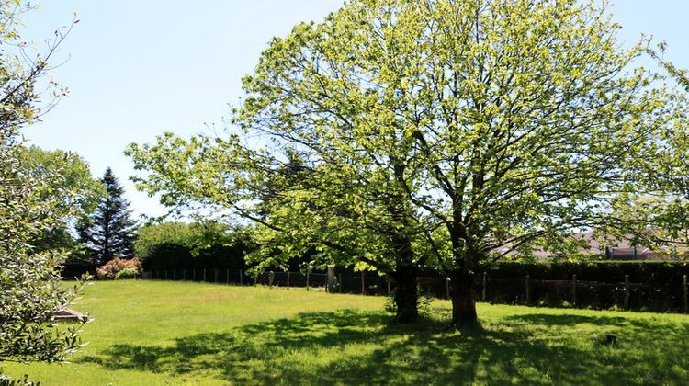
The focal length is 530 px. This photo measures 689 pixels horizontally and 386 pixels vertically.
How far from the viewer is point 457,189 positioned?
12711mm

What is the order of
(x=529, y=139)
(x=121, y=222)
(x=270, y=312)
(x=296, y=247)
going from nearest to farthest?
(x=529, y=139)
(x=296, y=247)
(x=270, y=312)
(x=121, y=222)

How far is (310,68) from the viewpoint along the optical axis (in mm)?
16031

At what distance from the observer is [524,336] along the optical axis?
555 inches

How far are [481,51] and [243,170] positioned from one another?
24.7 ft

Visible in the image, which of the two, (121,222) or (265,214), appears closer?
(265,214)

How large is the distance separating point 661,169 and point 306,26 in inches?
410

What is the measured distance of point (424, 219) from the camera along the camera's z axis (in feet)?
45.3

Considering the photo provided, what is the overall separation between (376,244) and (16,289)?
10.7 meters

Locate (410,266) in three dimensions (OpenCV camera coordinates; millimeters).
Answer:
(2085, 2318, 16875)

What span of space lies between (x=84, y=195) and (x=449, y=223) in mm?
10307

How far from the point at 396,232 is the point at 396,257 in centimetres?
208

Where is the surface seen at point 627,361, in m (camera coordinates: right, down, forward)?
(5.70, 3.39, 10.69)

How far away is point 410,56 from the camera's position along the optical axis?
15125mm

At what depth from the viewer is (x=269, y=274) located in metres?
40.5

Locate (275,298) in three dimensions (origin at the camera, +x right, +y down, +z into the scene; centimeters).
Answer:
(-378, 573, 2894)

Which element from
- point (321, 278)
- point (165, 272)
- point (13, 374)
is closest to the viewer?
point (13, 374)

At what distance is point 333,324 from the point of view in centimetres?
1794

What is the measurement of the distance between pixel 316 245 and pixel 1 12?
37.3 feet

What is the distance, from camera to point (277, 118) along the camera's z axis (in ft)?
52.5

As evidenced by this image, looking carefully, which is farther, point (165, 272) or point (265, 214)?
point (165, 272)

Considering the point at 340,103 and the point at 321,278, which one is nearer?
the point at 340,103

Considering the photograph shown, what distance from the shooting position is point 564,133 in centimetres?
1373
